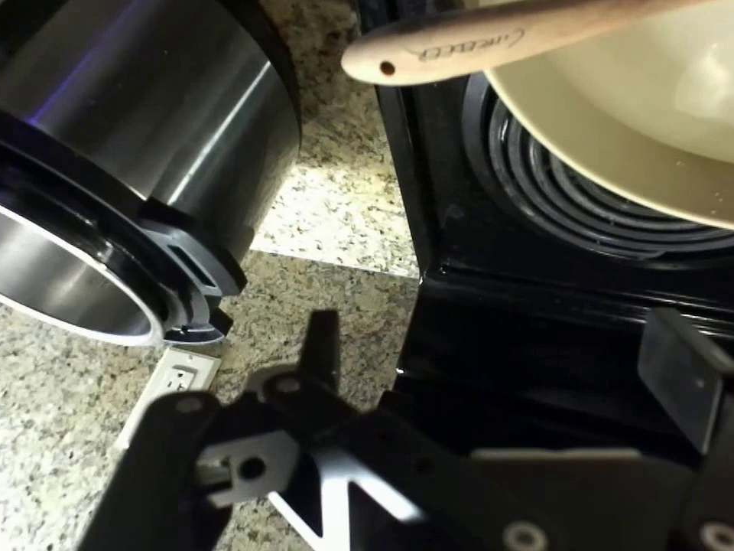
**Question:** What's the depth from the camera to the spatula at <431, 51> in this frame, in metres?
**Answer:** 0.196 m

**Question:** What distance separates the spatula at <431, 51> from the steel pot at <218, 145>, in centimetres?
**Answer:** 18.0 cm

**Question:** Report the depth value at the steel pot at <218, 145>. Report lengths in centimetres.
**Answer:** 33.8 cm

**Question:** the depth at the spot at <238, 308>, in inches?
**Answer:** 25.8 in

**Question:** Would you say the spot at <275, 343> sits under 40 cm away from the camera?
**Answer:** No

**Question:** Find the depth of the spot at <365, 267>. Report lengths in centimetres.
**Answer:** 64.5 cm

